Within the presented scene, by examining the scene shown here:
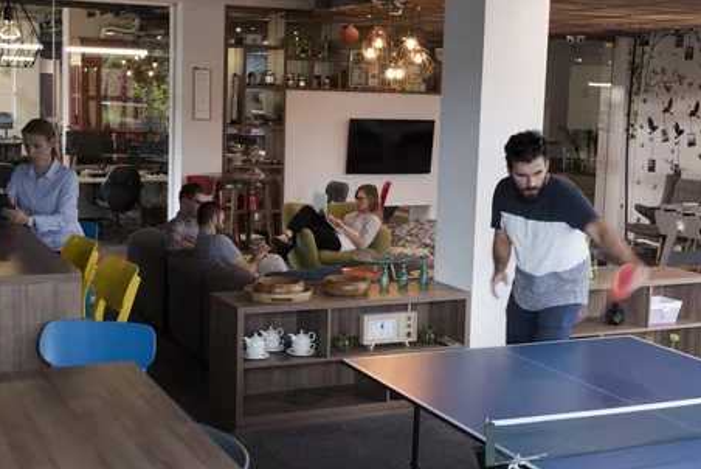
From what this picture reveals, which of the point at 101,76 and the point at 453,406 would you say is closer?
the point at 453,406

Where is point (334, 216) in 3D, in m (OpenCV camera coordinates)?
(-0.17, -0.19, 10.73)

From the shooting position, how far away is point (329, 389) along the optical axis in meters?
6.64

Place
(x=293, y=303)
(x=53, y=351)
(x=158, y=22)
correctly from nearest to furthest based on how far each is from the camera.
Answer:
(x=53, y=351), (x=293, y=303), (x=158, y=22)

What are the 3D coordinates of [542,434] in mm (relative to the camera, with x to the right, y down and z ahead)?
(598, 623, 3208)

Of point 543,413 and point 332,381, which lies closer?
point 543,413

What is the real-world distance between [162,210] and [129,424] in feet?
33.4

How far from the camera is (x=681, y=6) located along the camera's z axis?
34.9 feet

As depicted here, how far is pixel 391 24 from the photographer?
14537 mm

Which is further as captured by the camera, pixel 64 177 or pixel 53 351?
pixel 64 177

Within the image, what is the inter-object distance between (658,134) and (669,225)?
4399 millimetres

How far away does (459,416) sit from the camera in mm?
3464

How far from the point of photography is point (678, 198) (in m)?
14.3

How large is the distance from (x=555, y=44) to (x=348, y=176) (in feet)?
17.1

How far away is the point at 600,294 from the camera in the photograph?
24.0 feet

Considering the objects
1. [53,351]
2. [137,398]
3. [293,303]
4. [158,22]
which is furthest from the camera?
[158,22]

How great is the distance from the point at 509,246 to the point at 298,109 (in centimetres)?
845

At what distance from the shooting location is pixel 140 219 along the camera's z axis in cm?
1315

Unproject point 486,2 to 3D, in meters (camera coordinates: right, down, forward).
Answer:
(0.80, -1.37, 6.07)

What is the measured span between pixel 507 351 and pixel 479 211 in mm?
1975

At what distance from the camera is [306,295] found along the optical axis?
20.0ft

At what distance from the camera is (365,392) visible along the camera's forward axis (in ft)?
21.5

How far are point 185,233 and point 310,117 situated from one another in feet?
18.6
